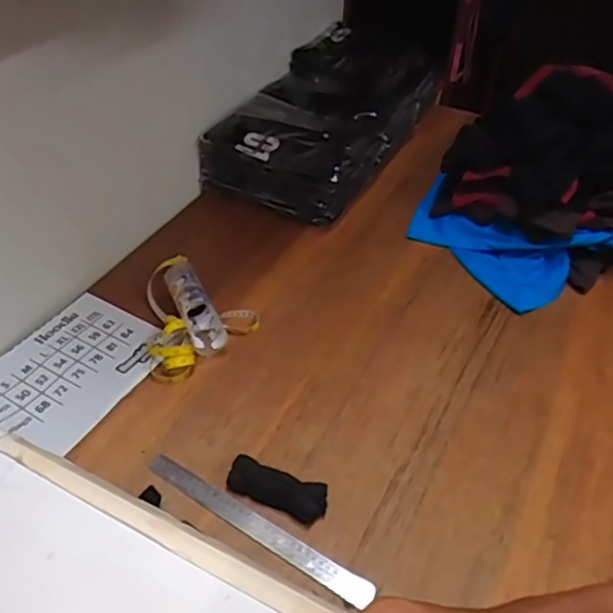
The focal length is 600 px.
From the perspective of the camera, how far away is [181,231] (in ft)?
3.750

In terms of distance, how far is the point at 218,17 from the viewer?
1.123m

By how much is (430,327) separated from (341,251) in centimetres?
23.3

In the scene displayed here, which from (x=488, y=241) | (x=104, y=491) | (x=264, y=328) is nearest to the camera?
(x=104, y=491)

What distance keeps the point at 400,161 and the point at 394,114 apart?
0.109m

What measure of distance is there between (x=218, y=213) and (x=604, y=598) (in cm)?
95.9

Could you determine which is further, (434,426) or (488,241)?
(488,241)

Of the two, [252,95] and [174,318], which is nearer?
[174,318]

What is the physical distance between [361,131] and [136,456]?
0.804 m

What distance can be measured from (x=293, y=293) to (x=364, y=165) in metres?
0.349

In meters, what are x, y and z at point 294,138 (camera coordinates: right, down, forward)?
(-0.023, -0.333, 1.191)

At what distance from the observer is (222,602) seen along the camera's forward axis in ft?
1.703

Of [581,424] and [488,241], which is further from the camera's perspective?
[488,241]

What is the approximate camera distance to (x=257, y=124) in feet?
3.940

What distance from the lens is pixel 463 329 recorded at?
102.9 cm

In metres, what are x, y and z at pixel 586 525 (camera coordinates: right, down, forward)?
(0.365, 0.286, 0.783)

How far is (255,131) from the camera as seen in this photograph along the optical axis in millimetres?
1192

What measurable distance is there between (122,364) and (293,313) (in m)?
0.286

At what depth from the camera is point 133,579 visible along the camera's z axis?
0.530 metres

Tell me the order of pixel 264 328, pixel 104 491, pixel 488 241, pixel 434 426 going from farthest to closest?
pixel 488 241 > pixel 264 328 > pixel 434 426 > pixel 104 491

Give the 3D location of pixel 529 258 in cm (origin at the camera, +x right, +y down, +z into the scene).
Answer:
(42.1, -9.0, 113.4)

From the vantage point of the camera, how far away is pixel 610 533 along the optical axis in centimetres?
77.7

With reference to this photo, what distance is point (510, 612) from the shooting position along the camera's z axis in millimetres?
313
